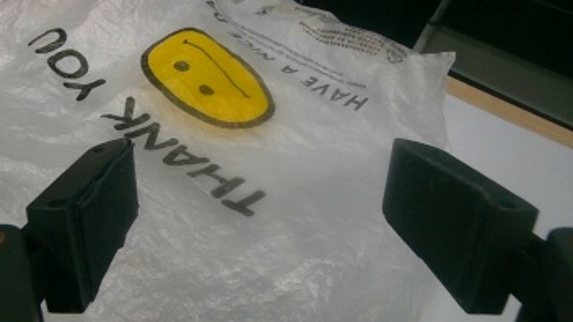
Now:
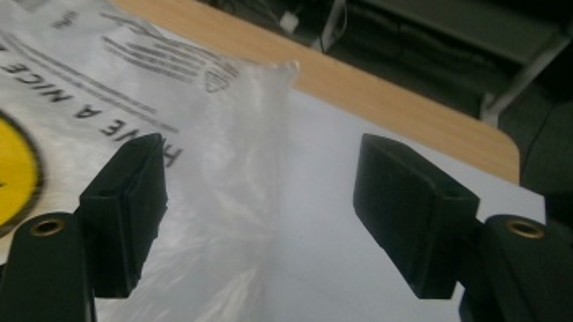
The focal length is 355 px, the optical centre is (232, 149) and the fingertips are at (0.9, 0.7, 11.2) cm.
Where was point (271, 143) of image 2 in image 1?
[434, 103]
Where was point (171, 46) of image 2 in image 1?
[357, 31]
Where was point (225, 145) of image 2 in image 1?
[403, 97]
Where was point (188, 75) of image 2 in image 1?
[373, 50]
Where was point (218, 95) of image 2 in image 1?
[396, 65]
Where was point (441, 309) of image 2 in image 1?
out of view
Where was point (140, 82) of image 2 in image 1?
[329, 54]
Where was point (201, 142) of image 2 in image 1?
[385, 93]
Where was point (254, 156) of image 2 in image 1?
[423, 108]
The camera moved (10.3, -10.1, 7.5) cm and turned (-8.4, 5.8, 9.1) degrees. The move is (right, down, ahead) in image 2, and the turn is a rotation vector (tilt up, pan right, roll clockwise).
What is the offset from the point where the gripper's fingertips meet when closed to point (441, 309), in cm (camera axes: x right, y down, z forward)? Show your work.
In image 1: out of view, so can't triangulate
Depth ~ 19.6 cm
Right of the camera ~ 11.7 cm
Down from the camera ~ 9.0 cm
Offset = (right, down, depth) - fingertips = (11.7, 9.0, 19.6) - (0.9, 0.7, 11.2) = (10.8, 8.3, 8.4) cm
If I closed now, would that point be between the fingertips? no
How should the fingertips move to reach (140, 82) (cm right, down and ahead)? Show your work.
In image 1: (329, 54)
Lens distortion: small
Corrected for the turn = (329, 54) rotated by (8.4, -5.8, -9.1) degrees = (275, -14)
Shift in x = 275 - 140 = 135 px
Pixels from centre = 275 - 232 = 43 px
Depth = (focal length * move right - pixels from centre * move ahead) / shift = (355 * 10.3 - 43 * 7.5) / 135 = (3656.5 - 322.5) / 135 = 3334 / 135 = 24.7 cm
Right of the camera = (x - centre x) * depth / focal length = (140 - 232) * 24.7 / 355 = -6.4 cm
Down from the camera = (y - centre y) * depth / focal length = (82 - 149) * 24.7 / 355 = -4.7 cm
Offset = (right, down, depth) - fingertips = (-6.4, -4.7, 24.7) - (0.9, 0.7, 11.2) = (-7.3, -5.4, 13.5) cm
If I closed now, would that point be between the fingertips? no
